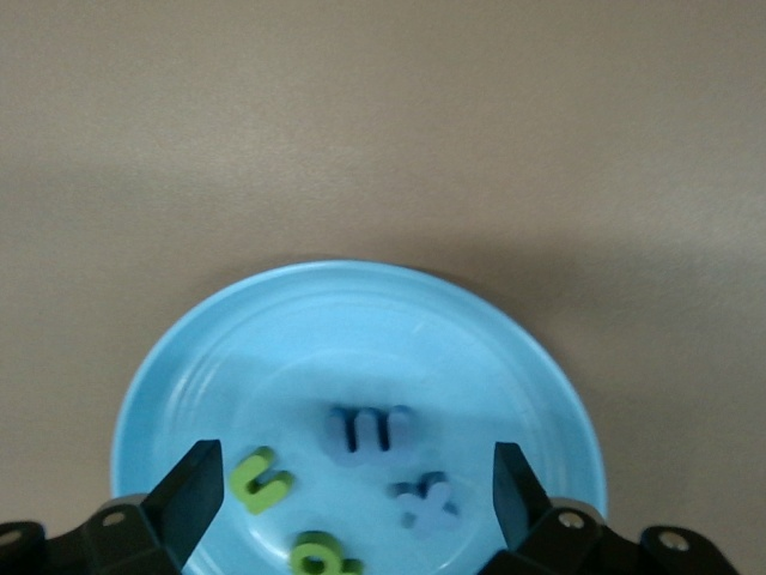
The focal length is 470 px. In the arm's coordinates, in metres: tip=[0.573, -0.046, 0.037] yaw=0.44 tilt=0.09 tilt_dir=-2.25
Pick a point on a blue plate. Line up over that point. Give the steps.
Blue plate: at (302, 340)
Going straight down, the gripper lands at: (368, 430)
Offset right in the image ~ -0.029 m
Offset up in the image ~ 0.038 m
Image right, in the arm's axes = (cos(yaw), sin(yaw)) = (cos(0.44), sin(0.44)) = (0.905, 0.426)
Image up, in the arm's axes = (-sin(yaw), cos(yaw)) = (-0.426, 0.905)
Move = offset right * image right + offset up * image up = -0.029 * (0.905, 0.426) + 0.038 * (-0.426, 0.905) = (-0.042, 0.022) m
New position = tip + move = (0.573, -0.046) + (-0.042, 0.022) = (0.531, -0.024) m
Length of the move = sqrt((-0.042)**2 + 0.022**2) = 0.047 m
Lined up to begin with (within 0.02 m)? 0.047 >= 0.02, so no
